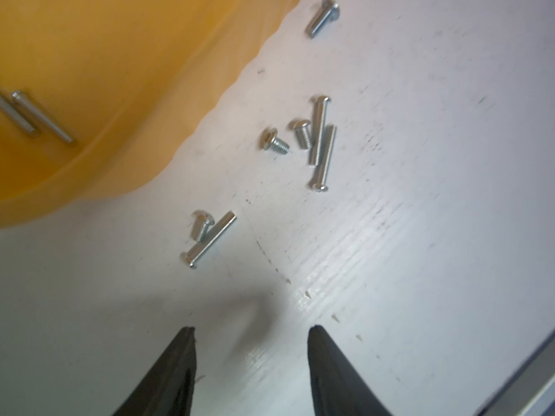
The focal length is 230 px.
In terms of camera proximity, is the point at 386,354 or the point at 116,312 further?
the point at 386,354

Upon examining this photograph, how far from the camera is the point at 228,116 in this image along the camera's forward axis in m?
0.118

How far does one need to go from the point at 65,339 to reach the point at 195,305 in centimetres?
6.7

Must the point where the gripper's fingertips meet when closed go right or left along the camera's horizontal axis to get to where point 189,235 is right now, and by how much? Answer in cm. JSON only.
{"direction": "left", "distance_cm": 3.6}

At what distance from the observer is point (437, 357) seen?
5.35 inches

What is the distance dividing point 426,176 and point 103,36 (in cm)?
18.1

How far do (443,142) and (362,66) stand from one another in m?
0.058

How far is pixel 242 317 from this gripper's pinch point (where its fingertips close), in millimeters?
26

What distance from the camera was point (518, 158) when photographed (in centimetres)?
14.1

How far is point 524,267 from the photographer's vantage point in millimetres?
142

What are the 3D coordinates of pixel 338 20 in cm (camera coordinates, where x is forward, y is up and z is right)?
(12.7, 9.3, 3.2)

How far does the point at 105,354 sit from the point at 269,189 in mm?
114

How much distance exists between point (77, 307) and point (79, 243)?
1.19 inches

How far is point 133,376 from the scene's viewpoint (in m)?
0.112

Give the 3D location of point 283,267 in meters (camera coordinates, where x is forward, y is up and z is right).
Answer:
(0.123, -0.029, 0.002)

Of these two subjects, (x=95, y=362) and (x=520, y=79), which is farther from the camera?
(x=520, y=79)

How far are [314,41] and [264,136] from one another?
5.4 cm

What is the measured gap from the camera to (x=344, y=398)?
0.207 ft

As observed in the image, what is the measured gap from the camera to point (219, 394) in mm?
119

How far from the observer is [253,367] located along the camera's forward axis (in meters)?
0.121

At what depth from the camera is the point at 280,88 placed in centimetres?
12.2

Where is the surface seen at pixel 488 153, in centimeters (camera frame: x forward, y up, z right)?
(13.9, 2.8, 11.4)

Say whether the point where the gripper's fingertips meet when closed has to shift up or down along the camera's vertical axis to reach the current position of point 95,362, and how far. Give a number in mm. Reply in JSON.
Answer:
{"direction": "down", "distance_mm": 24}

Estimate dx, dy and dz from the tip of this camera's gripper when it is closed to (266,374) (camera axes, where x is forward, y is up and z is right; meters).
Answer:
(0.027, -0.032, 0.003)
